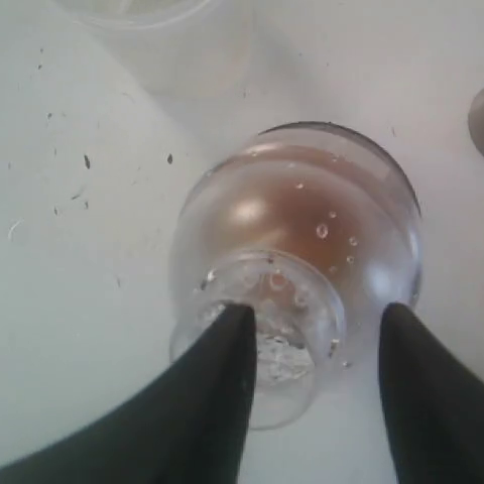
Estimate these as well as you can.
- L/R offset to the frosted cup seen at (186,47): left by 63 mm
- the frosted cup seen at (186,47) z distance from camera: 250 mm
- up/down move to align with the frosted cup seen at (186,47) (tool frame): up by 67 mm
